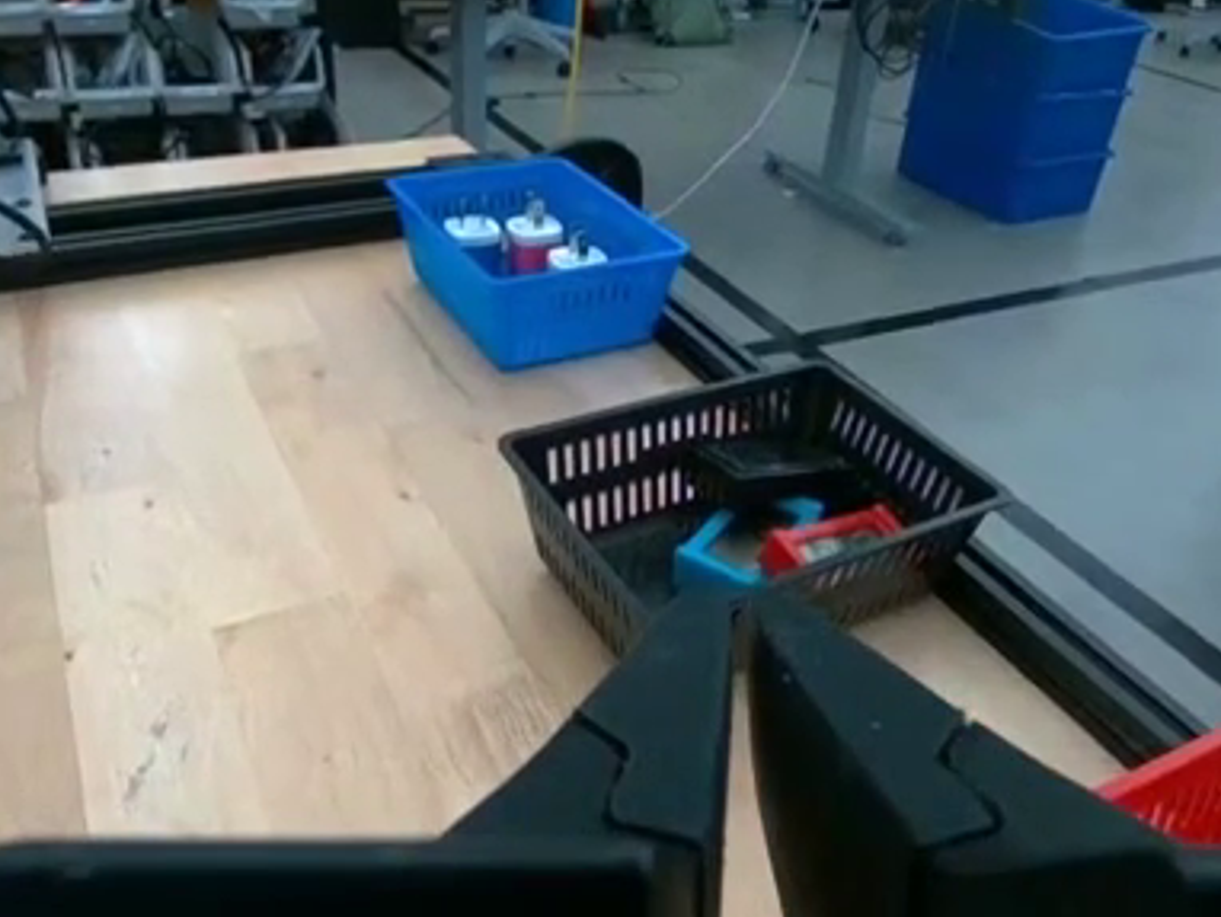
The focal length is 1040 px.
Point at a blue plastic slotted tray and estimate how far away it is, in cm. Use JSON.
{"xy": [544, 317], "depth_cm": 51.2}
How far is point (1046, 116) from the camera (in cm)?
286.1
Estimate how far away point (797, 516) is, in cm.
41.6
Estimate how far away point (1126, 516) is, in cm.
190.4
